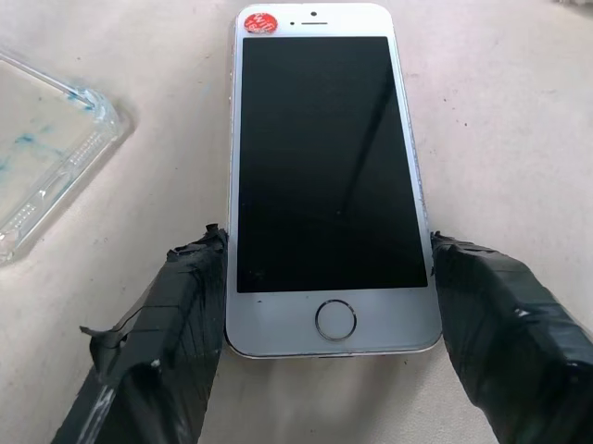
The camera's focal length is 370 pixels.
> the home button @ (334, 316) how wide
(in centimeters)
~1.0 centimeters
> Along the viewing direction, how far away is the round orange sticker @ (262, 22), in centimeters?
~13.1 centimeters
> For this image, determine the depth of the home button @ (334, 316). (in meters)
~0.091 meters
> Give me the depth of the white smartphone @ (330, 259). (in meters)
~0.097 meters
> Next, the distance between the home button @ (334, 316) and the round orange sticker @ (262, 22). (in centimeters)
~10.5 centimeters
